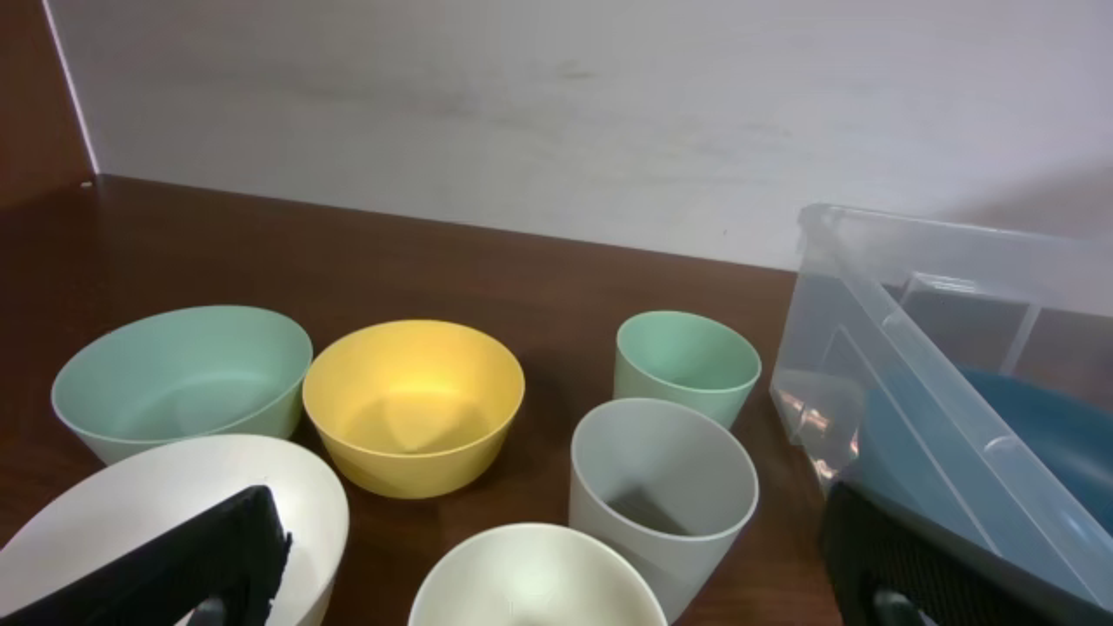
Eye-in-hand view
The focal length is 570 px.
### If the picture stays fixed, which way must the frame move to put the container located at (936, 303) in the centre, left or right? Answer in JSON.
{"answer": "right"}

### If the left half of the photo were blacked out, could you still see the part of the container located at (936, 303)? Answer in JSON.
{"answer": "yes"}

